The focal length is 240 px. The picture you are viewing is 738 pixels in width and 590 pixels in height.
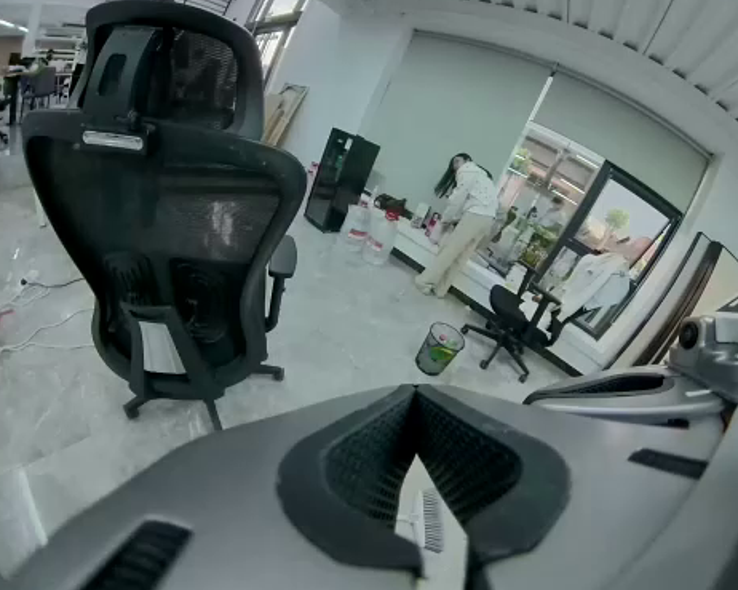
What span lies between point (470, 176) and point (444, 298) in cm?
118.6

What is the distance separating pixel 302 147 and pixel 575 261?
3.711m

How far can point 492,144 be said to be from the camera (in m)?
1.923

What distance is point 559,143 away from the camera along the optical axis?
5.229ft

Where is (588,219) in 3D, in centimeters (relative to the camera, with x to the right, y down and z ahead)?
(208.6, -69.2, 166.5)

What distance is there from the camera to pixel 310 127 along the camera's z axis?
2.912 m

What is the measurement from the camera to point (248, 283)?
0.503 meters

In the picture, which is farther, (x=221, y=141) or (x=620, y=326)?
(x=620, y=326)

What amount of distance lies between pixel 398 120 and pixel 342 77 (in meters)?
1.043

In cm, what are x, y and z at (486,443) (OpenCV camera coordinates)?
(3.4, 4.7, 6.3)

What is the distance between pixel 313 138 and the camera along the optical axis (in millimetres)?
2923

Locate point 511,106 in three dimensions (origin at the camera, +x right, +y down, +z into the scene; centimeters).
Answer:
(134.5, -185.6, 168.3)

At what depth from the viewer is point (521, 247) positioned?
85.78 inches

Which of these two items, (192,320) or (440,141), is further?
(440,141)

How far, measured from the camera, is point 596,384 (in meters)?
0.124

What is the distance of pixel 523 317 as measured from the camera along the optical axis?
60.85 inches

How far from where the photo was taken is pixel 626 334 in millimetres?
1471

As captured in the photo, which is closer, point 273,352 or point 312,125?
point 273,352

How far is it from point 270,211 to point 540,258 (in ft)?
8.484

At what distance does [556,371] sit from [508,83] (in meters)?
2.944

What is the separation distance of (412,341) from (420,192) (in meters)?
1.705

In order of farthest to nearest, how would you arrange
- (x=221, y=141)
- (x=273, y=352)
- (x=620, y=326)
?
(x=620, y=326) > (x=273, y=352) > (x=221, y=141)

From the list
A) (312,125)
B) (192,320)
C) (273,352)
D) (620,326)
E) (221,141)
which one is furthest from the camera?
(312,125)
